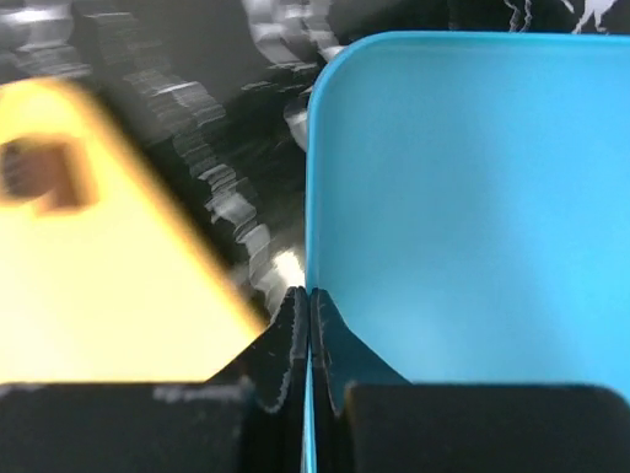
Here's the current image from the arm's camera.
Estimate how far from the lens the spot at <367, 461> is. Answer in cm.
3.1 cm

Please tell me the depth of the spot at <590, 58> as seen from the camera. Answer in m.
0.158 m

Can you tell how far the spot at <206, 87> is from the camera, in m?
0.225 m

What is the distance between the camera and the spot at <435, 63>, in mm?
157 mm

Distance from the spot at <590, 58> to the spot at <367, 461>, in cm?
17.1 cm

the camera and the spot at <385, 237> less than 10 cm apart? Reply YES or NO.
NO

